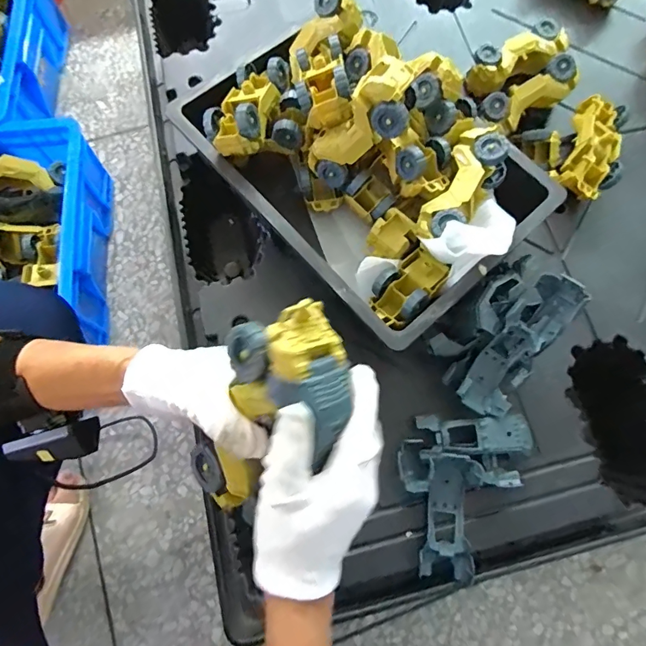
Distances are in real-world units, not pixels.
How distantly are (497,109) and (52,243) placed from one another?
2.197 ft

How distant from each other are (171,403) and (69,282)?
0.398 meters

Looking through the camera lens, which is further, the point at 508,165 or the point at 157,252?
the point at 157,252

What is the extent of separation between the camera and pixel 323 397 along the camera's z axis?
0.264m

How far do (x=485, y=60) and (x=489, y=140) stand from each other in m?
0.217

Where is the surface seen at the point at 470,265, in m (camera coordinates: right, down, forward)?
(0.174, -0.067, 0.501)

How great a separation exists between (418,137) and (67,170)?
504mm

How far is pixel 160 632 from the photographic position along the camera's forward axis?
0.567m

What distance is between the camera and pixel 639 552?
0.595 metres

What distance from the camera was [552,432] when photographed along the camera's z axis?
0.548 metres

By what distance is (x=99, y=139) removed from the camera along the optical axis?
30.81 inches

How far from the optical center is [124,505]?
0.616m

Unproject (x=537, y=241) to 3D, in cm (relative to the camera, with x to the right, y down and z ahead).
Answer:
(30.2, -11.4, 59.9)

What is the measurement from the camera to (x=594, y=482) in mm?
515

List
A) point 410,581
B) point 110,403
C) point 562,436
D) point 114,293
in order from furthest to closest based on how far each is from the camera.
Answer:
point 114,293 > point 562,436 > point 410,581 > point 110,403

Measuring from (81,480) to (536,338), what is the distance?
0.630m

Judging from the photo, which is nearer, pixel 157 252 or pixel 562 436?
pixel 562 436

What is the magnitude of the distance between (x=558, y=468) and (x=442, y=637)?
0.277m

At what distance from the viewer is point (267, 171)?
0.606 m

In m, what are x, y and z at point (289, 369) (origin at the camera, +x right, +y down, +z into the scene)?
(-0.020, 0.028, 0.257)

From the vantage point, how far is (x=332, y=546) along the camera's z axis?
27.5 cm

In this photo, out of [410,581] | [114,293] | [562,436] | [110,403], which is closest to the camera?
[110,403]

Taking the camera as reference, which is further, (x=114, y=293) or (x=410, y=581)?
(x=114, y=293)
